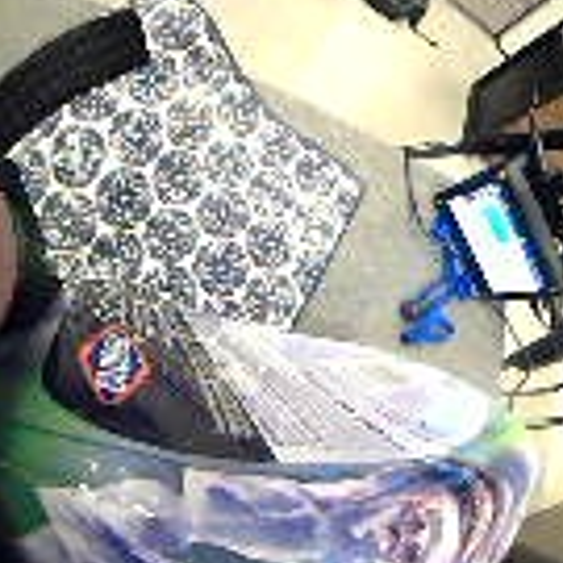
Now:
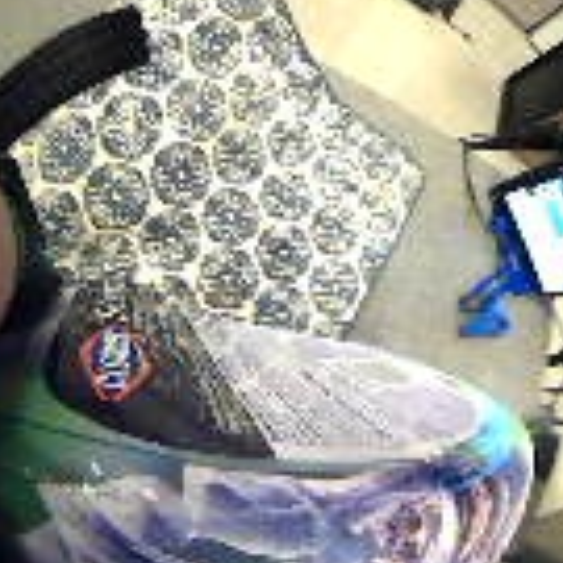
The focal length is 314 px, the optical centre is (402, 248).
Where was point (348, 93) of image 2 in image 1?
[285, 111]
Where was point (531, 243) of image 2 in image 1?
[476, 248]
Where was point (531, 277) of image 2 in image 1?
[479, 280]
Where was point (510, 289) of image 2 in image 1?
[455, 294]
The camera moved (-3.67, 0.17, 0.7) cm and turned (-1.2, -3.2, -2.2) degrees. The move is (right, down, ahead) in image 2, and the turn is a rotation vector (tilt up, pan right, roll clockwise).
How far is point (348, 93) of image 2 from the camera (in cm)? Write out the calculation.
In image 1: (285, 111)
Lens distortion: too large to triangulate
Depth: about 24.3 cm
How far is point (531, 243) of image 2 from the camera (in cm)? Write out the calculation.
In image 1: (476, 248)
Lens distortion: too large to triangulate
Depth: about 29.3 cm
